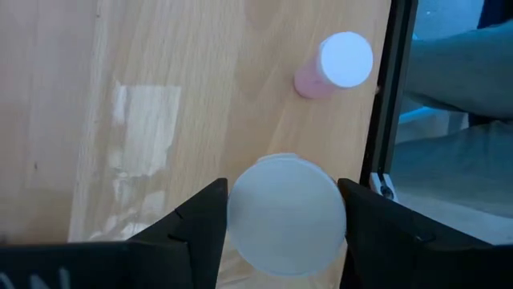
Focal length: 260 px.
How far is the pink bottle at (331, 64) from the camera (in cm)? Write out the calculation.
Actual size ≈ 2.3 cm
Edge pixels: (323, 42), (341, 87)
Size in pixels = √((341 − 323)² + (87 − 42)²) = 48 px
Depth = focal length × actual size ÷ size in pixels = 260 × 2.3 ÷ 48 = 12.5 cm
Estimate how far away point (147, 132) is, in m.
0.175
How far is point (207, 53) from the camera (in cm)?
17.6
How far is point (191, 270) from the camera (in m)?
0.063
